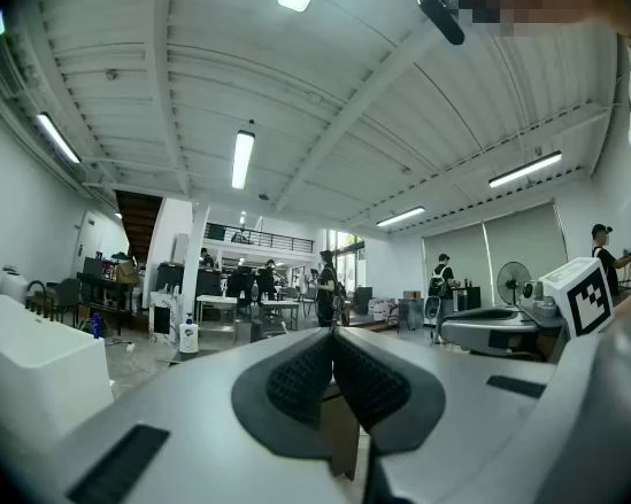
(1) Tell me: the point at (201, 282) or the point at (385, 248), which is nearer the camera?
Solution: The point at (201, 282).
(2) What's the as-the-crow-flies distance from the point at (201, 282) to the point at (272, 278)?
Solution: 5 feet.
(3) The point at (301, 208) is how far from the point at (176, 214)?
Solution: 11 feet.
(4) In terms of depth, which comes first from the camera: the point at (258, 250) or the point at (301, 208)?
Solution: The point at (301, 208).
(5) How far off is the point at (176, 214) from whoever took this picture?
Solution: 13 feet.
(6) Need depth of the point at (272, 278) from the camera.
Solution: 13 feet.
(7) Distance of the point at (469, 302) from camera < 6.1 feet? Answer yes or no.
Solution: No.
